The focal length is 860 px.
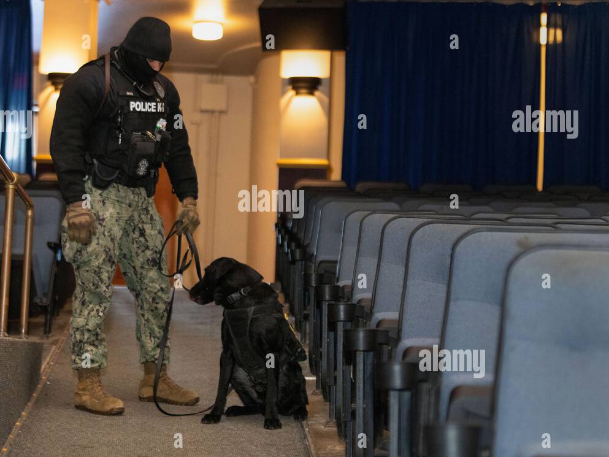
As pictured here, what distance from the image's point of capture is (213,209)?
11547mm

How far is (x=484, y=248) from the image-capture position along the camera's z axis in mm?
1812

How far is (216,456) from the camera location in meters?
2.70

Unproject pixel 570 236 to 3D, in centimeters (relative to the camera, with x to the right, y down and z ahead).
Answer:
(57, 2, 184)

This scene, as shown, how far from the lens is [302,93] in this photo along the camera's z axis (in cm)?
880

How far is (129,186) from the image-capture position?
332 centimetres

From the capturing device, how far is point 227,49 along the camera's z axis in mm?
10375

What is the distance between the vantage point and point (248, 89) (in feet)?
38.1

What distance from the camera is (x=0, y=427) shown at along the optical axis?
262 centimetres

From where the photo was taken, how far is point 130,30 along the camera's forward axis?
129 inches

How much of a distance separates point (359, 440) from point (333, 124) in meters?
6.90

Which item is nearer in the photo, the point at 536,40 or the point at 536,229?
the point at 536,229

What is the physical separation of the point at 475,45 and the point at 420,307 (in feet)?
23.2

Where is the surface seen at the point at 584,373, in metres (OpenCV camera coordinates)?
(0.45, 0.23, 1.40)

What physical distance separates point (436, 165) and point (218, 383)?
583 centimetres

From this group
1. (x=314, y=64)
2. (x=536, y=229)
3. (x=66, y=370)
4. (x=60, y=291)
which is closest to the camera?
(x=536, y=229)

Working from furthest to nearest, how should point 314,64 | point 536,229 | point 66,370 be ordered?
point 314,64 → point 66,370 → point 536,229

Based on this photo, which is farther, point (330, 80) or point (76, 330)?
point (330, 80)

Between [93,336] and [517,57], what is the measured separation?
6.73m

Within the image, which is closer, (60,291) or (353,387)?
(353,387)

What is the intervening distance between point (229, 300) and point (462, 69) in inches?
248

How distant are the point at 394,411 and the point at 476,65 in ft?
25.2

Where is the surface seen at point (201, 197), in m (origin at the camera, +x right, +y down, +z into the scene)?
(-1.39, -0.42, 11.48)
